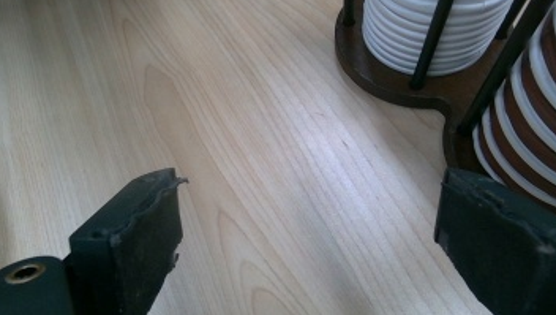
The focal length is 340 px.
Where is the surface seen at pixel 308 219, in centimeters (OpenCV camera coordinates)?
(1.6, 3.2, 17.9)

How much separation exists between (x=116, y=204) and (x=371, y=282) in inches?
5.10

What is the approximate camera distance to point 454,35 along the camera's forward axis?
0.172m

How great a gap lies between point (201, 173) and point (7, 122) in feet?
0.505

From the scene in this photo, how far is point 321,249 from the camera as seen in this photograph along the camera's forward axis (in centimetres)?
17.1

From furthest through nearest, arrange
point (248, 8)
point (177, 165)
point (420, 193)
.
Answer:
point (248, 8), point (177, 165), point (420, 193)

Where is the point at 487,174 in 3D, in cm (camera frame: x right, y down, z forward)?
(10.1, 0.8, 16.3)

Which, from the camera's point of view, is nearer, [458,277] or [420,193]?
[458,277]

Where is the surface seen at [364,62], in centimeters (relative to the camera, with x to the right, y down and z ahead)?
(5.3, -5.8, 21.1)

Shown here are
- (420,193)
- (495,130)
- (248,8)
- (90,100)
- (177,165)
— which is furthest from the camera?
(248,8)

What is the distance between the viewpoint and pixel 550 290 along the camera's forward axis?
0.063 m

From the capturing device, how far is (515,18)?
0.195 m

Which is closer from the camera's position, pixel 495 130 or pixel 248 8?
pixel 495 130

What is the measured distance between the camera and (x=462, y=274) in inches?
3.36

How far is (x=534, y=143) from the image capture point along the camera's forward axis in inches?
5.13

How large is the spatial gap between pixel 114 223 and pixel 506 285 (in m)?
0.080

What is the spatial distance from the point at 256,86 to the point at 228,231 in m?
0.098

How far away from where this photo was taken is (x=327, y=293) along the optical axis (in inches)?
6.33

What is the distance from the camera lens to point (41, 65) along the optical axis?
263 mm

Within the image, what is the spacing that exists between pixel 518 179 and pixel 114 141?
22.2 cm

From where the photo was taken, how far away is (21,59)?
27.0 cm

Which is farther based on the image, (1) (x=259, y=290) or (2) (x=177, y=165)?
(2) (x=177, y=165)

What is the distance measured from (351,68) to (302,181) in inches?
3.05
